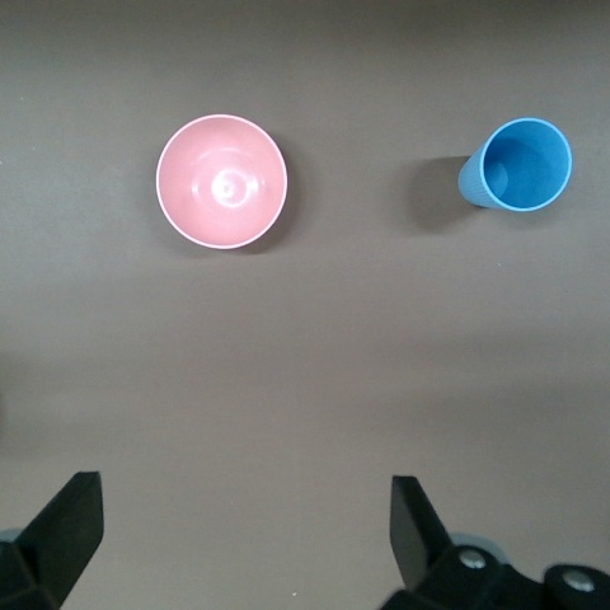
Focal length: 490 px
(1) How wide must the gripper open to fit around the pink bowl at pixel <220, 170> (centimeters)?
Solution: 14
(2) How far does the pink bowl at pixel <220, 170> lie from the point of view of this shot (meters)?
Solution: 0.54
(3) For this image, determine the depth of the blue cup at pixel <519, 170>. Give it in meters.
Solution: 0.52
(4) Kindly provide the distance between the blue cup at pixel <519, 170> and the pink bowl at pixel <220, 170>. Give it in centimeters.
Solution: 32
